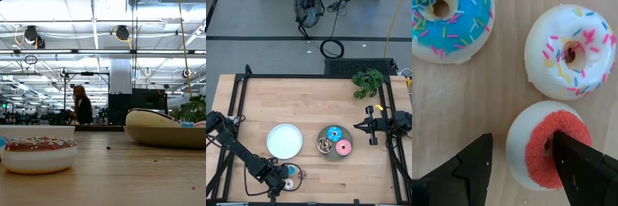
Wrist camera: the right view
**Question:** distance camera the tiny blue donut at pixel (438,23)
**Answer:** 0.087 m

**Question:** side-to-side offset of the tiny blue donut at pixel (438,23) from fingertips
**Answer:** left by 0.041 m

